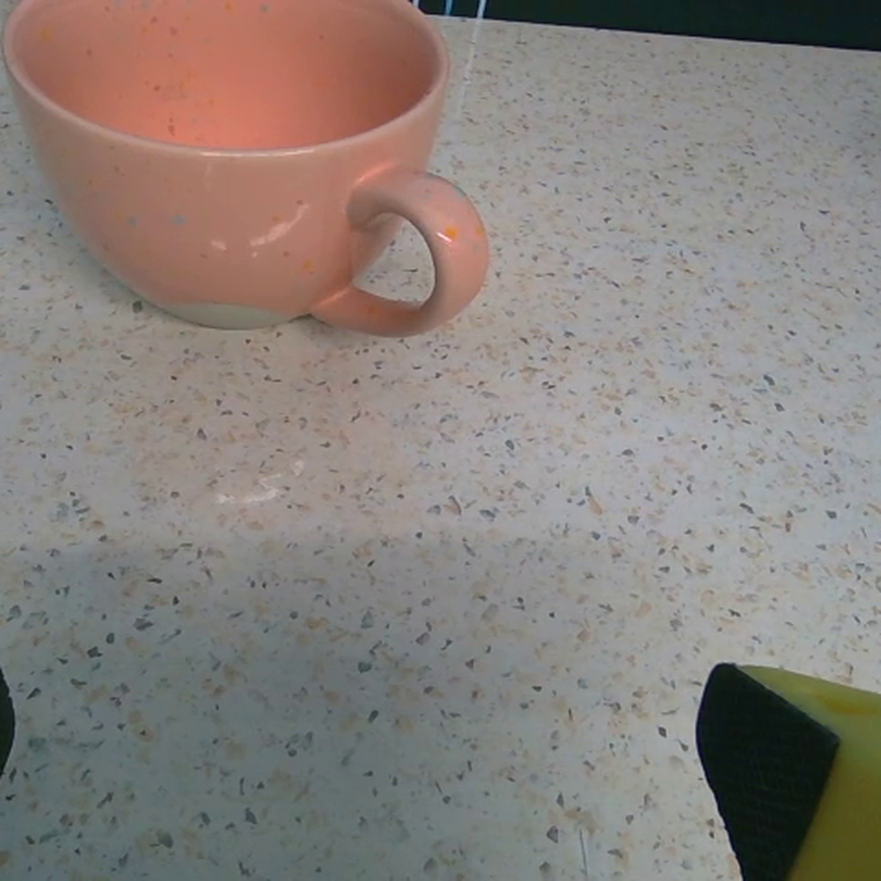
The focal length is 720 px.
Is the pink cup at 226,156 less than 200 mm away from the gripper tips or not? Yes.
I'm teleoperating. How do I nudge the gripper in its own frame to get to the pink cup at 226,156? 28 mm left, 57 mm up, 97 mm forward.
